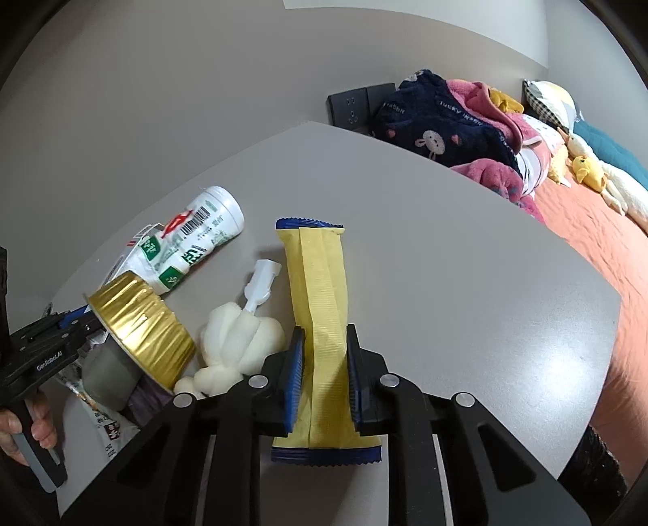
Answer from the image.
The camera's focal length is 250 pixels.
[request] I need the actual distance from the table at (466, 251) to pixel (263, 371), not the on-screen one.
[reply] 0.152 m.
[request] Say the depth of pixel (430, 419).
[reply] 0.062 m.
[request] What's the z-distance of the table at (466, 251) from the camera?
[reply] 0.157 m.
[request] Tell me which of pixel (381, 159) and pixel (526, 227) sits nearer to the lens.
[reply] Pixel (526, 227).
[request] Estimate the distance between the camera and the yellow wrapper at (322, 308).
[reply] 0.115 m.
